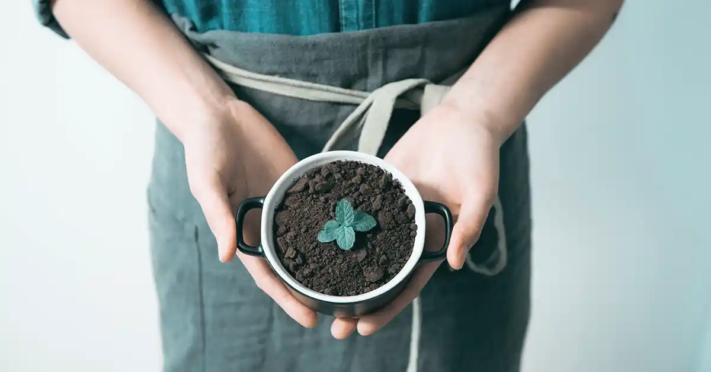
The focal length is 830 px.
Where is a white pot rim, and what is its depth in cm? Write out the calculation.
Position in the image: (289, 182)
Edges: (262, 212), (423, 234)
Apparent size = √((423 − 262)² + (234 − 212)²) = 162 px
Actual size ≈ 11.8 cm
Depth = focal length × actual size ÷ apparent size = 830 × 11.8 ÷ 162 = 60.5 cm
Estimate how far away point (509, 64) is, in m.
0.67
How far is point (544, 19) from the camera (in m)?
0.69
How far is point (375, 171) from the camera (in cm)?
63.1
